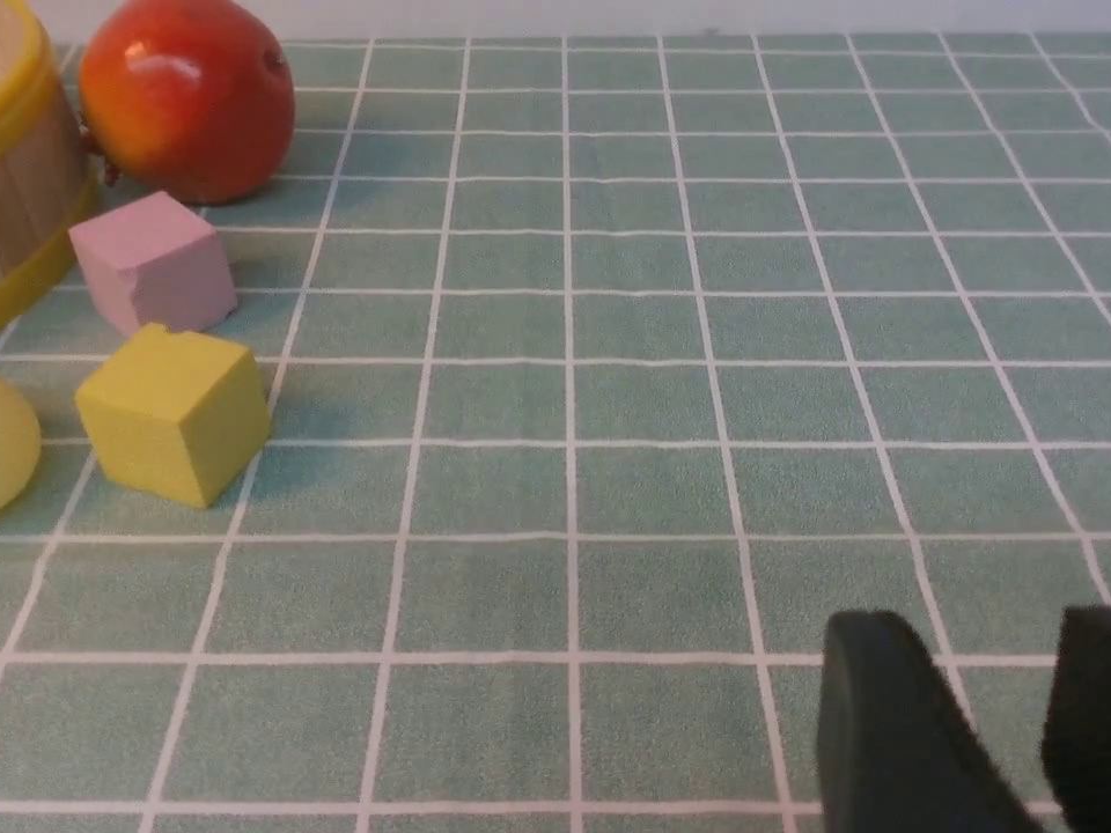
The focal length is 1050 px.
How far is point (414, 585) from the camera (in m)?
0.29
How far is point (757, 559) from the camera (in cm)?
29.6
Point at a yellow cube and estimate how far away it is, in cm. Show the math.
Position in the image: (174, 412)
Endpoints: (81, 386), (267, 439)
Apparent size = sqrt((267 - 81)**2 + (439 - 386)**2) = 193 px
True size ~ 5.4 cm
Distance = focal length * true size / apparent size = 1050 * 5.4 / 193 = 29.4 cm
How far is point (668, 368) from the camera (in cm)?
35.6
